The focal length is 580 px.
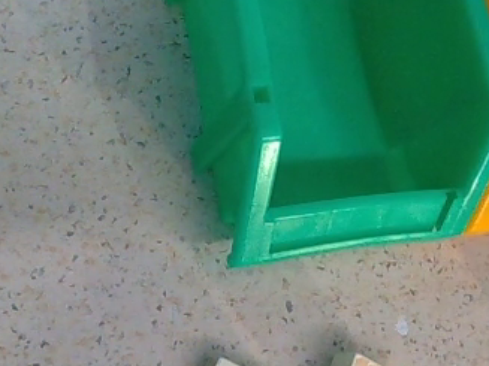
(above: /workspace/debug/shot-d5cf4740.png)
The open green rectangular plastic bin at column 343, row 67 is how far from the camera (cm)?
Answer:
33.4 cm
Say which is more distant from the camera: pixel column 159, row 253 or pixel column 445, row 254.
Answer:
pixel column 445, row 254
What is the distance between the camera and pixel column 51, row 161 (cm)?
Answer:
26.0 cm
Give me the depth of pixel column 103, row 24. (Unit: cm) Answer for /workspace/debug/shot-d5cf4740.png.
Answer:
29.1 cm
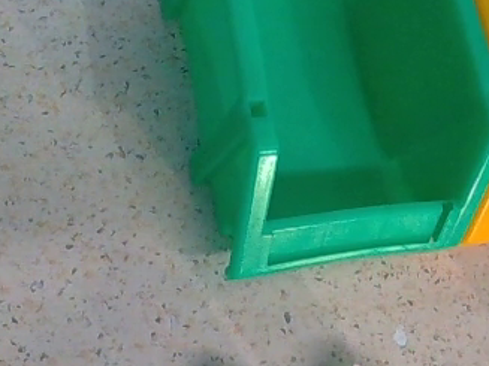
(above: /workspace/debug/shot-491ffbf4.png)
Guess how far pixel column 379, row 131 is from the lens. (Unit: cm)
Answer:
33.1 cm
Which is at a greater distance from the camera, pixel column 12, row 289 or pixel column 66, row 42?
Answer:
pixel column 66, row 42
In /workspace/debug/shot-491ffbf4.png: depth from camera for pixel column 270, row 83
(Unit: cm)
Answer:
31.9 cm
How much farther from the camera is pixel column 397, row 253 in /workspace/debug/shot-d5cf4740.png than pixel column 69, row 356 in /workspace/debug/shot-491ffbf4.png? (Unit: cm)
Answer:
7.5 cm
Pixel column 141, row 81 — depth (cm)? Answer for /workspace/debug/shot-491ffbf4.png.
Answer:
29.4 cm
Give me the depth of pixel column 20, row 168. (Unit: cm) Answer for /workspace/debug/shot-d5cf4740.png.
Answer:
25.4 cm
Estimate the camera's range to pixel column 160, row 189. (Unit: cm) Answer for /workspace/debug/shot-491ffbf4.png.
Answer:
28.0 cm
